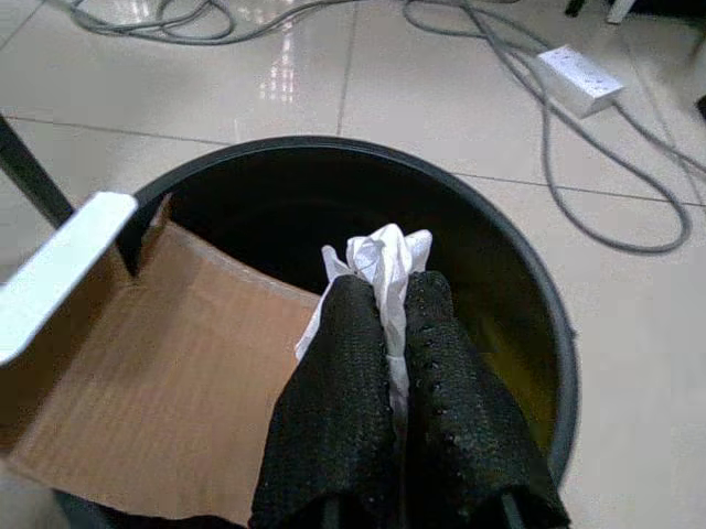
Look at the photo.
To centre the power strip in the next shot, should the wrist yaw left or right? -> Right
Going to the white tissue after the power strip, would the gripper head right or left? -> Left
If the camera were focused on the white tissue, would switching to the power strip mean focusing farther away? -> Yes
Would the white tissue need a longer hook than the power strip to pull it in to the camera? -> No
